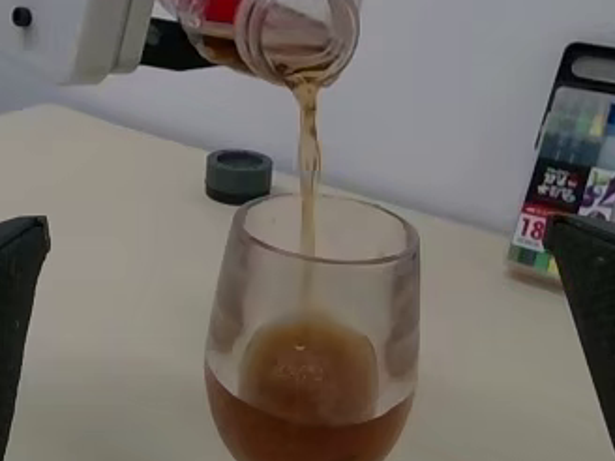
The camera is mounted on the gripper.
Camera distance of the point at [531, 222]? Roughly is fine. The depth is 59 centimetres.
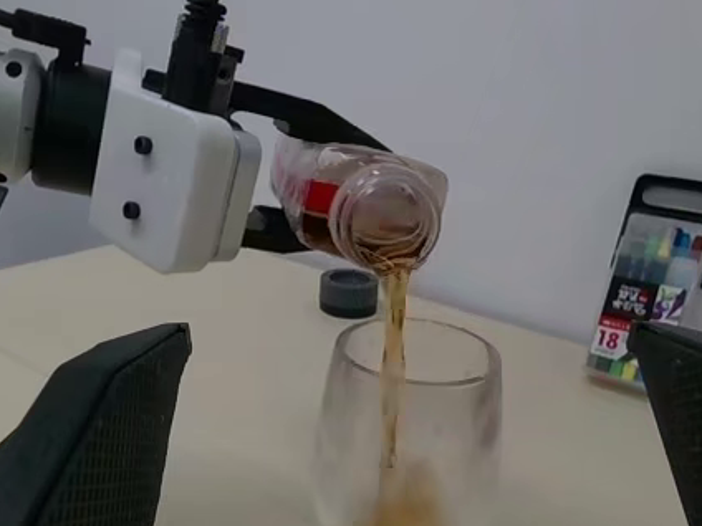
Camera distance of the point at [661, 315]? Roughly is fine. The depth is 55 centimetres.
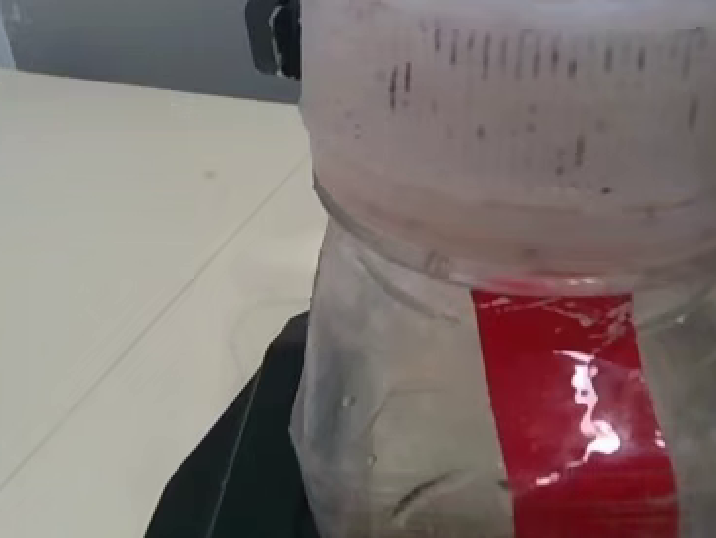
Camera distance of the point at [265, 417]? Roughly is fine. The depth is 7 centimetres.
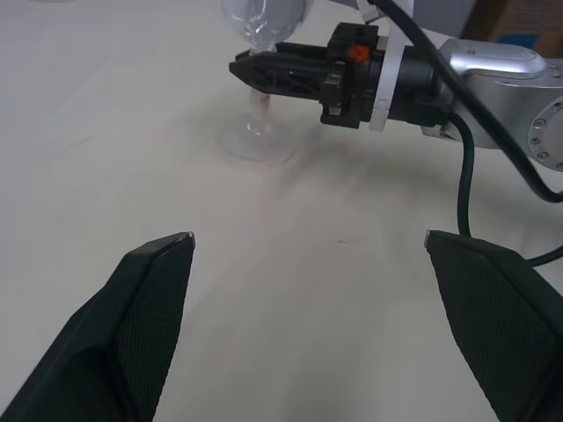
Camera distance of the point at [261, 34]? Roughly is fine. The depth is 22 centimetres.
